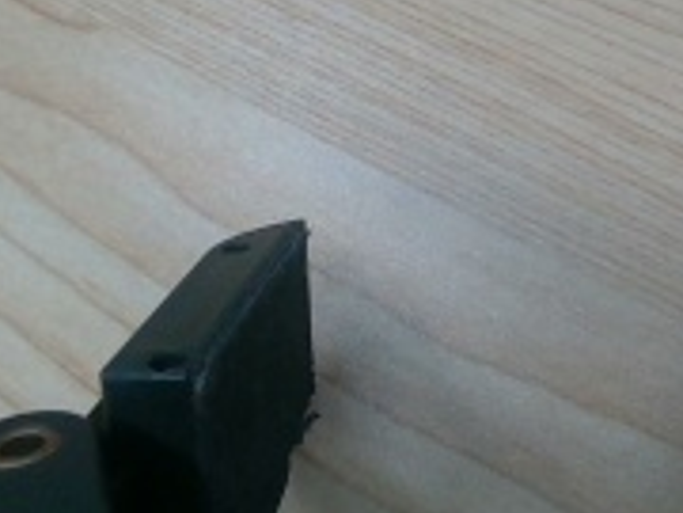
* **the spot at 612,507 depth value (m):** 0.096
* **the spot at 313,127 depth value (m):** 0.130
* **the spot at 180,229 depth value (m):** 0.124
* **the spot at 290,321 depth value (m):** 0.088
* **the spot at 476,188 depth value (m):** 0.120
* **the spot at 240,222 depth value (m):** 0.124
